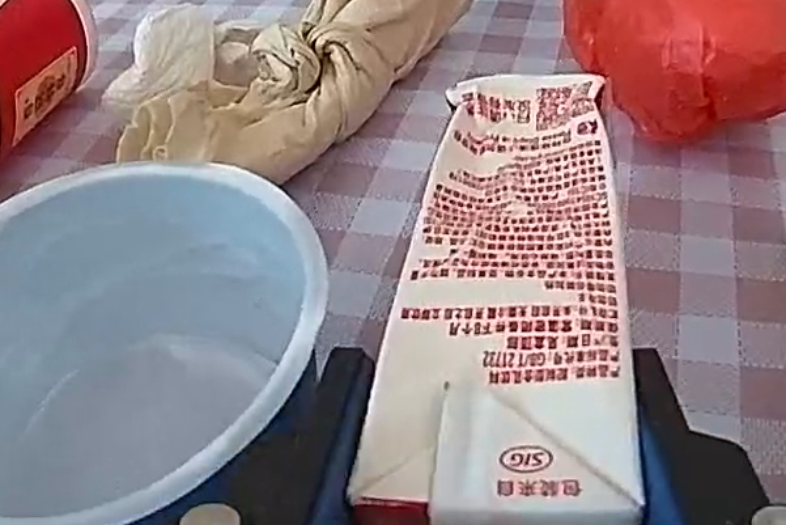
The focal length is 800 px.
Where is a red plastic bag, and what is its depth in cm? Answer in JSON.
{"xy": [691, 34], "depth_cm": 20.1}
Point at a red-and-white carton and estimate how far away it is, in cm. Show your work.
Location: (508, 283)
Edges: (375, 365), (633, 365)
Apparent span = 633 - 375 = 258 px
Actual span ~ 3.6 cm
Depth = focal length * actual span / apparent span = 800 * 3.6 / 258 = 11.2 cm
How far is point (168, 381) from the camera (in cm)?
16.0
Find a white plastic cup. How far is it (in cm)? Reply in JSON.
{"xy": [102, 348], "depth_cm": 15.8}
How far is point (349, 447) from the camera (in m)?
0.10
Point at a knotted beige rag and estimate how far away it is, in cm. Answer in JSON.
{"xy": [324, 60], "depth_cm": 23.6}
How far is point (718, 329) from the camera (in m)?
0.18
